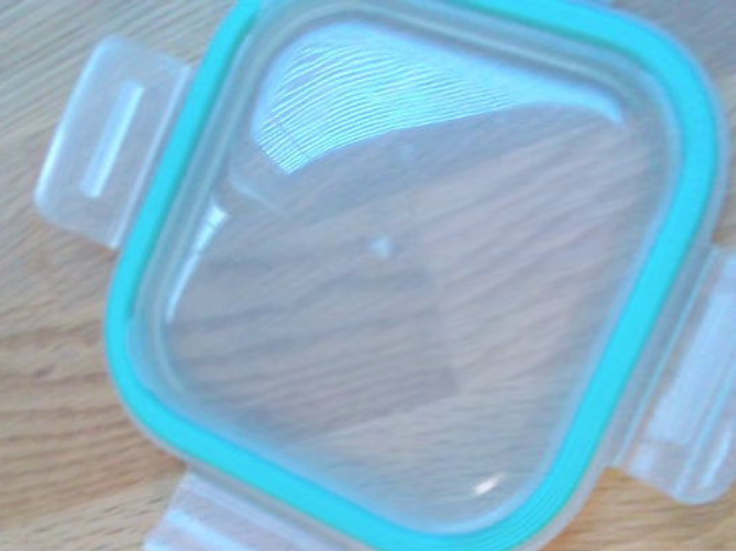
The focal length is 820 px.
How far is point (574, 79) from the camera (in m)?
0.190
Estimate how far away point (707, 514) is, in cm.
17.6
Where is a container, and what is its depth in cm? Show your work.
Pixel: (423, 292)
Opposite edges: (112, 375), (724, 187)
Size in pixels = √((724 − 112)² + (375 − 187)²) = 640 px
Physical size ≈ 15.2 cm
Distance = focal length × physical size / size in pixels = 820 × 15.2 / 640 = 19.5 cm
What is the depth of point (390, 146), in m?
0.201
